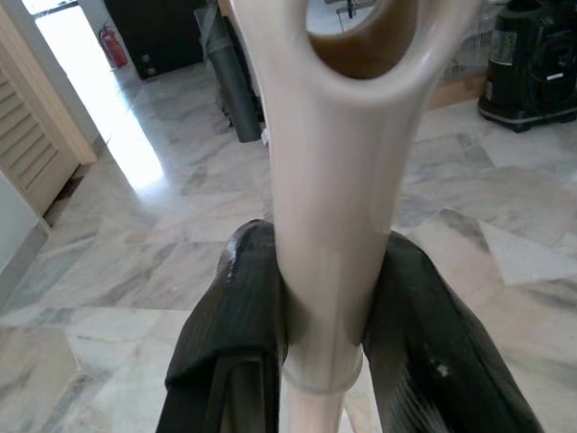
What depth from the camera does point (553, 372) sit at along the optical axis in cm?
78.0

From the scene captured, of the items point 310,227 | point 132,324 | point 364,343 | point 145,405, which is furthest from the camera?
point 132,324

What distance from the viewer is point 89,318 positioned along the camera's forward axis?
1.171 metres

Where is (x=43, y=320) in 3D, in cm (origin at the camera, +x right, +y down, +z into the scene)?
(-76.5, 32.4, 122.0)

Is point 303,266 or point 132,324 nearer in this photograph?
point 303,266

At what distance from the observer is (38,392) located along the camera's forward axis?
3.284ft

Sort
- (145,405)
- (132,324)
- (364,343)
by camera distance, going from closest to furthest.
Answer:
(364,343)
(145,405)
(132,324)

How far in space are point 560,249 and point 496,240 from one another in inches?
5.58

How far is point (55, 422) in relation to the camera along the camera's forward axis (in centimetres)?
91.8

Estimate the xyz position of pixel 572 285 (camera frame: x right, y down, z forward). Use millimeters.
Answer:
(650, 158, 882)

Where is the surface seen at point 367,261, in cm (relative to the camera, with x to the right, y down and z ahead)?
(1.4, 0.8, 7.1)

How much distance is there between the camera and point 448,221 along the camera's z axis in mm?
1132

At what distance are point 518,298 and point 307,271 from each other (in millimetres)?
989

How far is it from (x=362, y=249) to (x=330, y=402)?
62 mm

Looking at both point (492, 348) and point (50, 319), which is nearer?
point (492, 348)

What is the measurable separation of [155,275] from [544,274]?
109.5cm

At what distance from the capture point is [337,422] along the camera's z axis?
4.98 inches

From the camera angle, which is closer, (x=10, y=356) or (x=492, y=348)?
(x=492, y=348)

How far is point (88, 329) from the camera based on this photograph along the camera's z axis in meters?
1.135

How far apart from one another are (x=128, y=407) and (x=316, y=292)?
100.7cm

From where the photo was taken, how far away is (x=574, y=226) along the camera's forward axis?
1.006 m

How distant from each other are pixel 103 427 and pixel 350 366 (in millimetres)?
997

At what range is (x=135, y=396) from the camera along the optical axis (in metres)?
0.920
